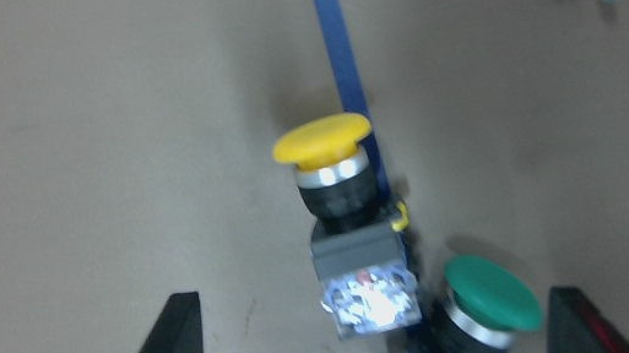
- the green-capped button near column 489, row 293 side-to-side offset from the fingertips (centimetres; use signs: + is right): +5
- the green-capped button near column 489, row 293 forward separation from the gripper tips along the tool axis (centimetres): 5
